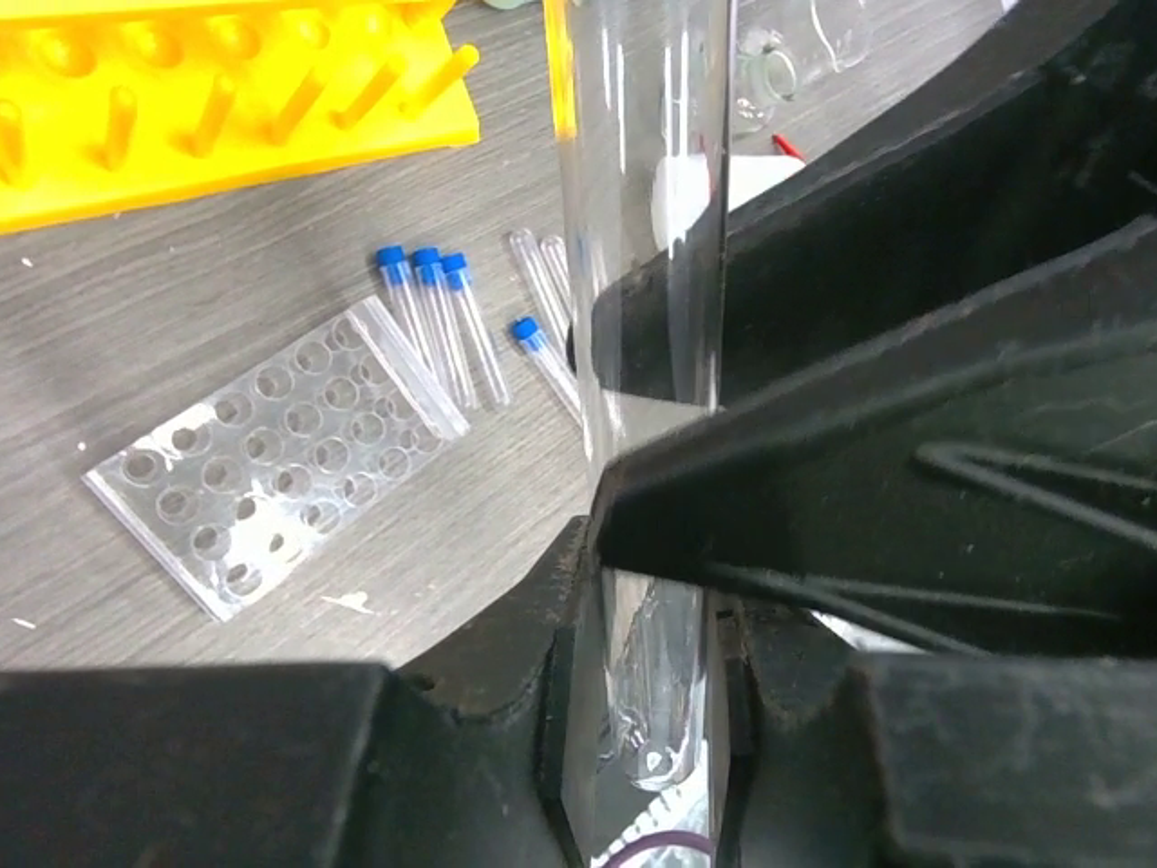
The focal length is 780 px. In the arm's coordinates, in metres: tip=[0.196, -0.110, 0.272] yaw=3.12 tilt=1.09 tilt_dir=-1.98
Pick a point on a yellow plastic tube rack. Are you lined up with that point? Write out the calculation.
Yellow plastic tube rack: at (308, 98)
Where the gripper would land if lowered vertically: (647, 532)
Error right in the picture ≈ -0.028 m
Error up in the picture ≈ 0.164 m
Picture right, in the arm's axes = (cos(yaw), sin(yaw)) = (cos(3.12), sin(3.12)) = (-1.000, 0.022)
Picture up, in the arm's axes = (-sin(yaw), cos(yaw)) = (-0.022, -1.000)
Move = error right × picture right + error up × picture up = -0.028 × (-1.000, 0.022) + 0.164 × (-0.022, -1.000) = (0.024, -0.165) m
New position = tip + move = (0.196, -0.110) + (0.024, -0.165) = (0.220, -0.275) m
Length of the move = √(0.024² + (-0.165)²) = 0.167 m
Lined up (within 0.02 m)? 0.167 ≥ 0.02, so no
